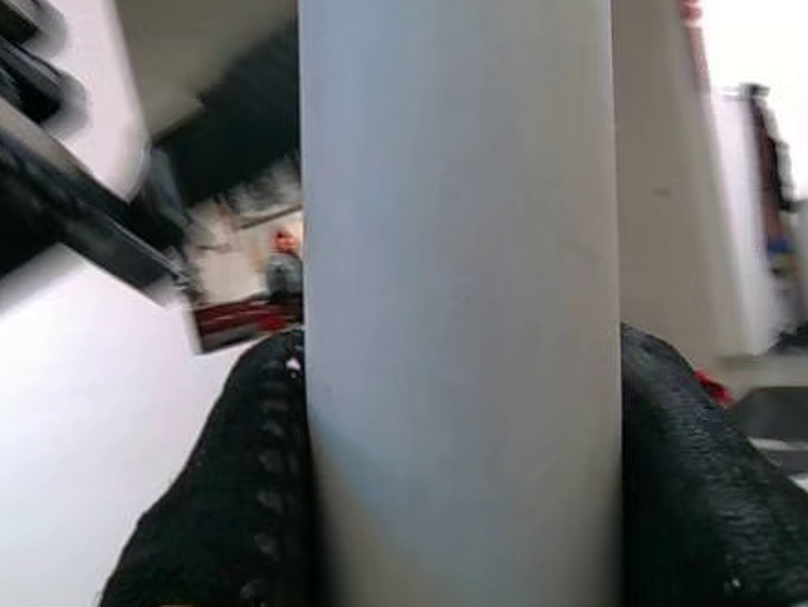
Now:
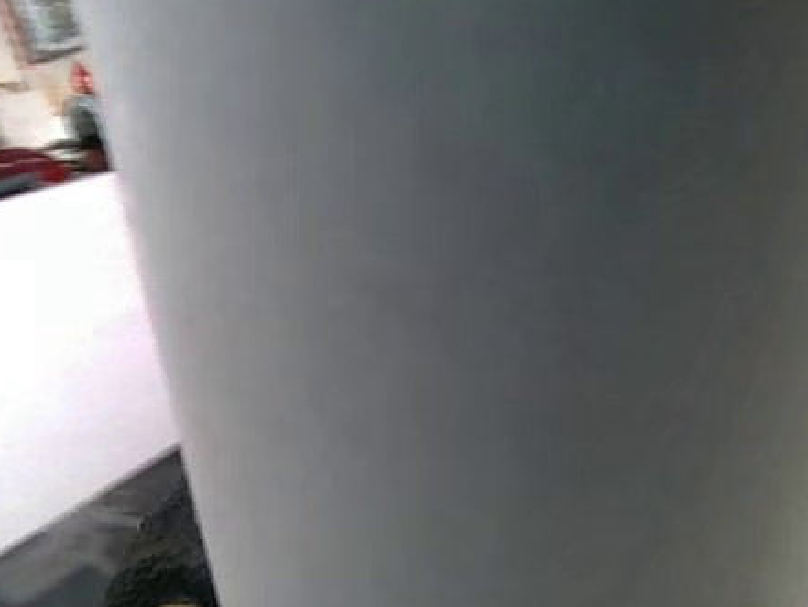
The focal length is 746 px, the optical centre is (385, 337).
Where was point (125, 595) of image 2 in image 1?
on the gripper
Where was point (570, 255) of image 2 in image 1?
out of view
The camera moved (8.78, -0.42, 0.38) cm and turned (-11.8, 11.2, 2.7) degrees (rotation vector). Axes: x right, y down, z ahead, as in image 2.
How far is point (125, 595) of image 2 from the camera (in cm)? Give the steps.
Match in image 1: it moves with the camera, so can't triangulate
Depth by eye: about 6.9 cm
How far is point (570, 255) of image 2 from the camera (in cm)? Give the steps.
Match in image 1: out of view, so can't triangulate
Depth by eye: about 4.2 cm
